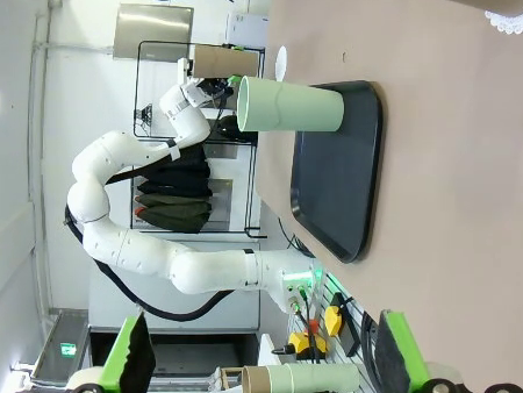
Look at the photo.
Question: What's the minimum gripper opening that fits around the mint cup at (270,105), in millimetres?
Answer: 70 mm.

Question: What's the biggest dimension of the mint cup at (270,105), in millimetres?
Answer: 166 mm.

